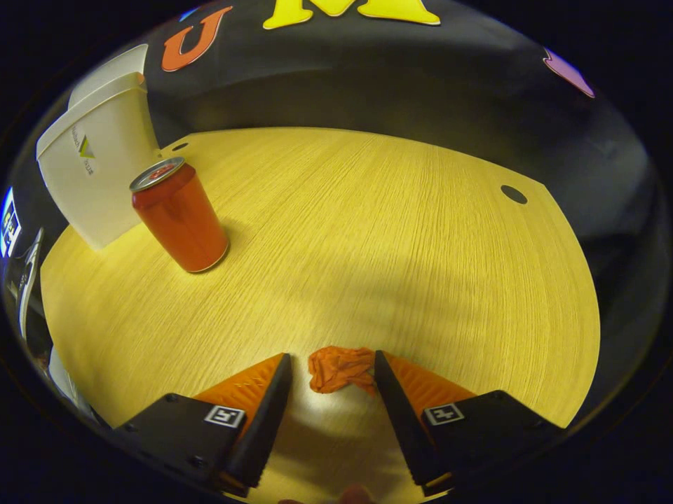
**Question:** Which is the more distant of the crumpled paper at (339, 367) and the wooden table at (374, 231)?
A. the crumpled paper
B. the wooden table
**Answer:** B. the wooden table

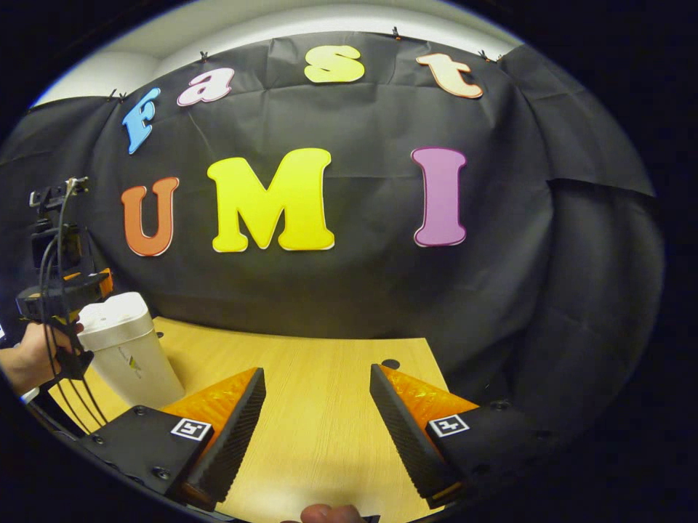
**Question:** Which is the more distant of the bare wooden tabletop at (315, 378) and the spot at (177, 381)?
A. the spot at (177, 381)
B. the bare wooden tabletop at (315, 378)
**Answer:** B. the bare wooden tabletop at (315, 378)

